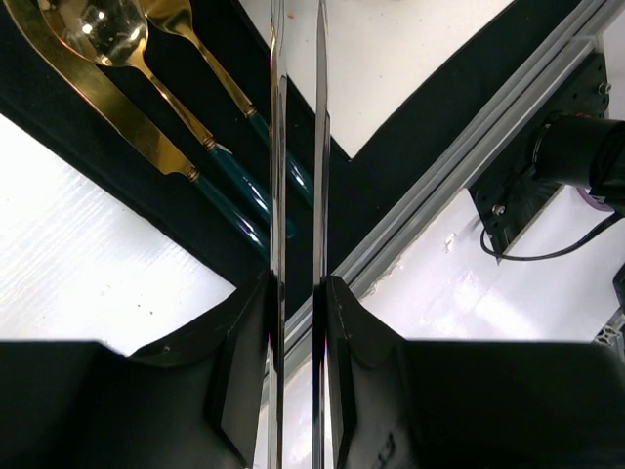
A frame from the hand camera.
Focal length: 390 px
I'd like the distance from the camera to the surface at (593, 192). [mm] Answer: approximately 320 millimeters
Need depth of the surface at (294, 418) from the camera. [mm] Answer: approximately 344 millimeters
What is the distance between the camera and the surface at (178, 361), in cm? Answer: approximately 6.3 centimeters
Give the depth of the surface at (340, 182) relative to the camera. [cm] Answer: approximately 27.1 centimeters
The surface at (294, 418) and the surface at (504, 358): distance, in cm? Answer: approximately 34.7 centimeters
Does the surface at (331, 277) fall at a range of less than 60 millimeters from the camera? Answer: no
